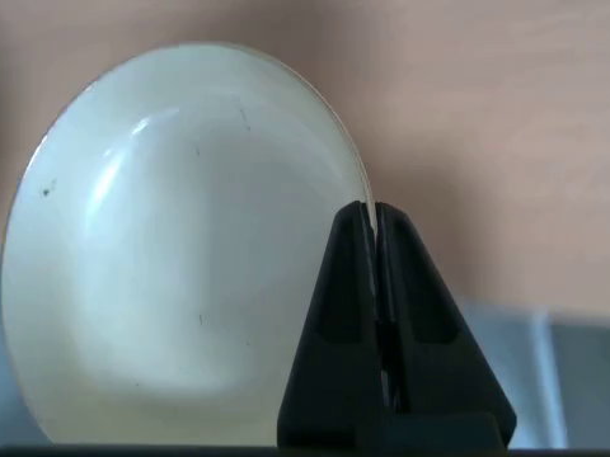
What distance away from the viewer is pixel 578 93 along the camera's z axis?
150 mm

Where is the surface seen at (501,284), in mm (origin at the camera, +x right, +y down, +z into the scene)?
(70, 20, 143)

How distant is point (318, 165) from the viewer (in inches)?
5.74

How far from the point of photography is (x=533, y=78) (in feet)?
0.512

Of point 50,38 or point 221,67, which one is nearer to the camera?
point 221,67

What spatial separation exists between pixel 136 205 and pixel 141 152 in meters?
0.021

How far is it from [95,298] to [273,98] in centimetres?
11.1

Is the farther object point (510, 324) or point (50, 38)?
point (50, 38)

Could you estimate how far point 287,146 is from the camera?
151 millimetres

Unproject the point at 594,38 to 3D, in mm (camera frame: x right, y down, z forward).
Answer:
(114, -75, 153)

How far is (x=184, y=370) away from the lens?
169mm

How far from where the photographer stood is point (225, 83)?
0.504 ft

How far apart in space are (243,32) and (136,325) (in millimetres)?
138

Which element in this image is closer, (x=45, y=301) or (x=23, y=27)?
(x=45, y=301)

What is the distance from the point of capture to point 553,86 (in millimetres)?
153

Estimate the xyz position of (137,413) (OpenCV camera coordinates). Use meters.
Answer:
(-0.064, 0.071, 0.165)

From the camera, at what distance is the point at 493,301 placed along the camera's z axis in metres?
0.142

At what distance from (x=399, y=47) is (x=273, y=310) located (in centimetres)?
12.1

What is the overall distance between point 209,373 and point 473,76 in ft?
0.521

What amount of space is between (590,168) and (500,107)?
1.59 inches

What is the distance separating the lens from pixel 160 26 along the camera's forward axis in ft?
0.706
